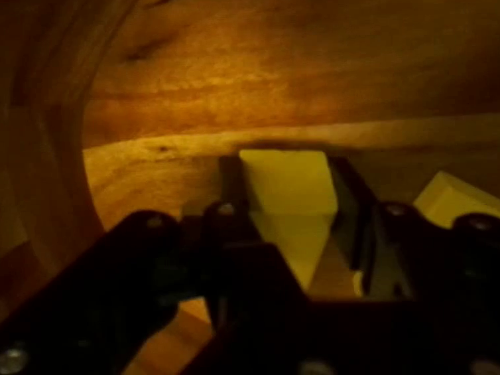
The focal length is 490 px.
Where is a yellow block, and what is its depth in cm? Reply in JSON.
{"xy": [288, 174], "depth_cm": 16.5}
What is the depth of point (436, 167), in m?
0.182
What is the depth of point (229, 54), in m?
0.170
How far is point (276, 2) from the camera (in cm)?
16.0
